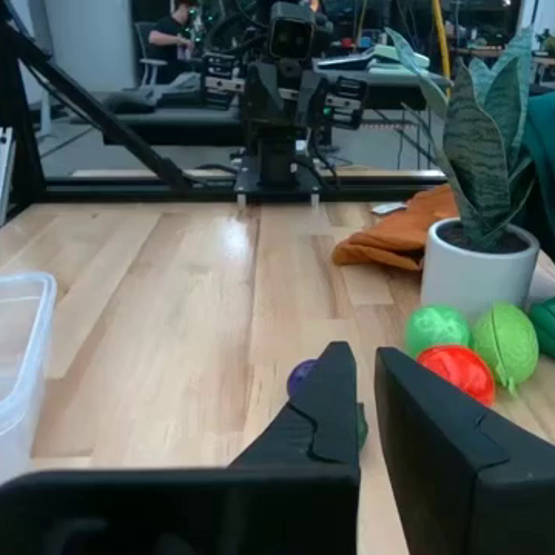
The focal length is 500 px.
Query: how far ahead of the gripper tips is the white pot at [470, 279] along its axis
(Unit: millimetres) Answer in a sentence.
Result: The along-axis distance from the fingertips to the white pot at [470, 279] works out to 299 millimetres.
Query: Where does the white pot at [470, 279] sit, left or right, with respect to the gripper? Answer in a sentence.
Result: Compared with the jaws, the white pot at [470, 279] is off to the right.
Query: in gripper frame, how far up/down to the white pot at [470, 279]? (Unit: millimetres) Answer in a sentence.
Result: For the arm to point straight at the white pot at [470, 279], its up/down shift in the gripper frame is 90 millimetres down.
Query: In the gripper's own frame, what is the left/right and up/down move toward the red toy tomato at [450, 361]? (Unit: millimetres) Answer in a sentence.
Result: The in-plane displacement from the gripper axis to the red toy tomato at [450, 361] amounts to 82 millimetres to the right and 105 millimetres down.
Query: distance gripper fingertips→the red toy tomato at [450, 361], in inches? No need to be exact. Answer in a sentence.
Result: Measured at the fingertips, my distance to the red toy tomato at [450, 361] is 9 inches.
